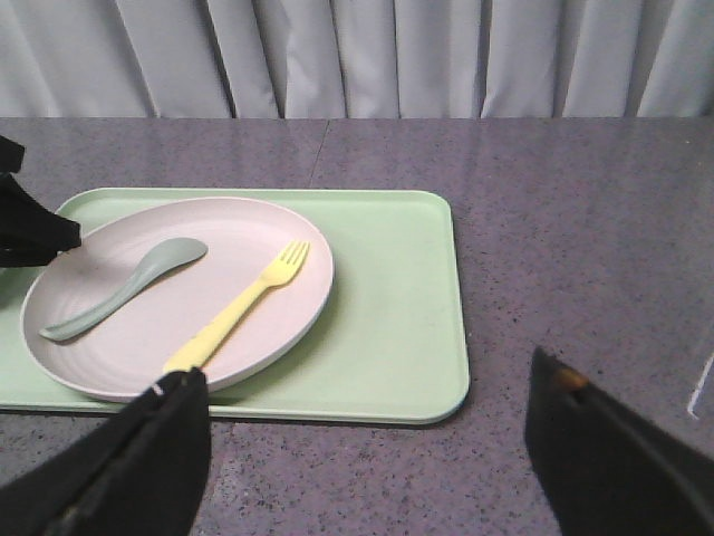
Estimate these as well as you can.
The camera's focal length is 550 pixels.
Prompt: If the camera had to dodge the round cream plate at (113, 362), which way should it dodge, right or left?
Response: right

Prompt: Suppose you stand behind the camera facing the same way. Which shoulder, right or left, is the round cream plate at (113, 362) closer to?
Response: left

